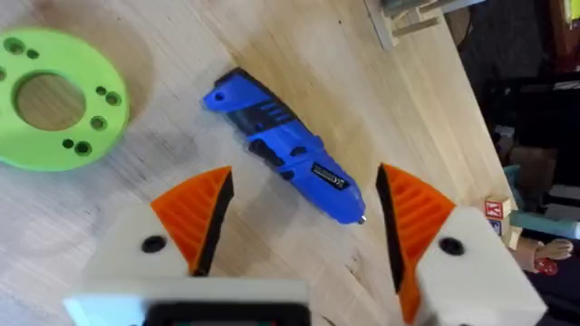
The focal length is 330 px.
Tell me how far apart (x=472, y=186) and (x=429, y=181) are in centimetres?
13.0

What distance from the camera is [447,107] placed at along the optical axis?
497mm

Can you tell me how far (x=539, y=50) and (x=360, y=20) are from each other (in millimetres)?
3306

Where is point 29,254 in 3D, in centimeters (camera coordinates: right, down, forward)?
(-17.3, 6.3, 21.8)

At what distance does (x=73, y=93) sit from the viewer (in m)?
0.222

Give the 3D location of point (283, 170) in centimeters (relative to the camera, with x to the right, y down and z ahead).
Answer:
(-0.9, 1.1, 29.6)

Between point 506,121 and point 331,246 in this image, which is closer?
point 331,246

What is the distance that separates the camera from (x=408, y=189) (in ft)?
0.472

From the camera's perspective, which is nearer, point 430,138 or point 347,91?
point 347,91

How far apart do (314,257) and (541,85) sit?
249.4 cm

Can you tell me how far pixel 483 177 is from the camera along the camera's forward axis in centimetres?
57.6

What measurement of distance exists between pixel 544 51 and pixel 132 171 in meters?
3.664

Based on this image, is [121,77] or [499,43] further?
[499,43]

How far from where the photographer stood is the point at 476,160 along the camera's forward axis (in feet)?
1.830

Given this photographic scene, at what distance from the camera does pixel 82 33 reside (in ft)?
0.745

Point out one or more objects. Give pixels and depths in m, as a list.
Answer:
- blue screwdriver (285,148): 0.285 m

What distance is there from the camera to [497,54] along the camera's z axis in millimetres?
2414

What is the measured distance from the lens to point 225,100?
259 mm
